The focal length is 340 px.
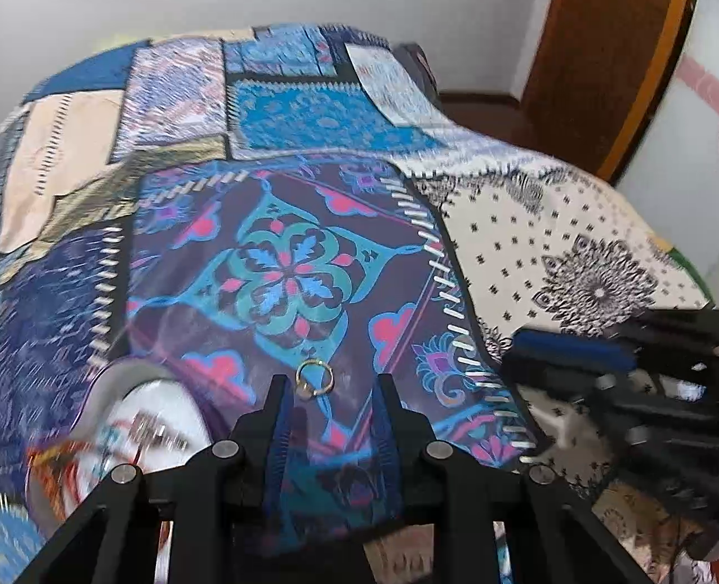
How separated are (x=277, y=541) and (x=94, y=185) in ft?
1.309

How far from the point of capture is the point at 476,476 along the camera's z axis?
6.8 centimetres

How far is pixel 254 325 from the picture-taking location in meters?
0.170

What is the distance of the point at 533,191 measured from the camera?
27.3 centimetres

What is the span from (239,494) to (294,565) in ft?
0.263

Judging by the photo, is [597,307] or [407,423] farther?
[597,307]

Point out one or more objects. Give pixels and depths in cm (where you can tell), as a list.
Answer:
- wooden door (606, 52)
- gold ring (314, 378)
- heart-shaped tin (111, 386): 11.2 cm
- bedspread (584, 253): 23.0 cm

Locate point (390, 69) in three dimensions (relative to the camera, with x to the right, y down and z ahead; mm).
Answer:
(66, -426, 556)

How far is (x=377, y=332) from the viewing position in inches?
7.19

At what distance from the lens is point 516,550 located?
57mm

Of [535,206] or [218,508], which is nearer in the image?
[218,508]

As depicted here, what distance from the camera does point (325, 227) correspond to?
200 mm

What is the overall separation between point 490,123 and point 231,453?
199.5 cm

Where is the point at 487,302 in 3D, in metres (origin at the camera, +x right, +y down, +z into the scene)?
(0.084, 0.007, 0.213)

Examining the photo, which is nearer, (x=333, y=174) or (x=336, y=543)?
(x=336, y=543)

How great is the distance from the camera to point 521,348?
133 mm

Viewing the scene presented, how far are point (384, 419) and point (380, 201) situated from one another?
0.532 ft

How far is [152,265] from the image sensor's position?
0.171 meters
